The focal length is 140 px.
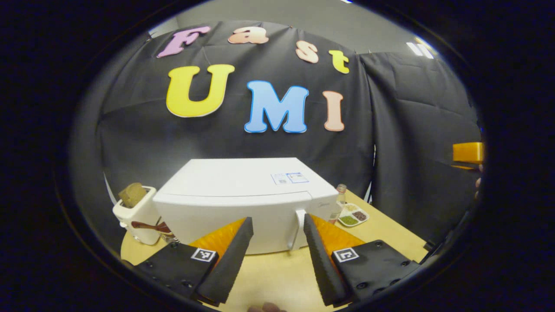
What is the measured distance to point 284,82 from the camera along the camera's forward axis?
2.109ft

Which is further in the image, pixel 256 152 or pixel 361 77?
pixel 361 77

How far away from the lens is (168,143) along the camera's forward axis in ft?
1.576

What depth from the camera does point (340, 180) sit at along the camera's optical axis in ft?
3.039

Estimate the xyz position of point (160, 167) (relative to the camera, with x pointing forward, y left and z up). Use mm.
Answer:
(485, 568, -50)

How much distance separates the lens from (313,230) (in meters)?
0.111

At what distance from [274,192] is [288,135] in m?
0.505

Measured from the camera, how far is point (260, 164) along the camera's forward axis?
1.481ft

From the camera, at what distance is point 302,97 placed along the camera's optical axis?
2.299 feet

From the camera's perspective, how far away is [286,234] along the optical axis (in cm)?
29.9

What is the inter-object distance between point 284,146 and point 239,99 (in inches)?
14.21

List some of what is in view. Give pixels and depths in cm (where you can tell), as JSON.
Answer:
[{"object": "wooden table", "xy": [277, 271]}, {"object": "white microwave", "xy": [243, 195], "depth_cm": 26.1}, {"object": "white toaster", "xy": [138, 215]}]

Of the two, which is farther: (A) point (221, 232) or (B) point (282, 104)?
(B) point (282, 104)

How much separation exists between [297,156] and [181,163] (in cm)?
62.6

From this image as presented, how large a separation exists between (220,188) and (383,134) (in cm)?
111.5

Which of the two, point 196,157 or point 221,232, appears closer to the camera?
point 221,232

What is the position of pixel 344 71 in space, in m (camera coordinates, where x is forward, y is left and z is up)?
(0.775, -0.537, 0.777)

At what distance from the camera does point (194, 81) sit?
45.9cm
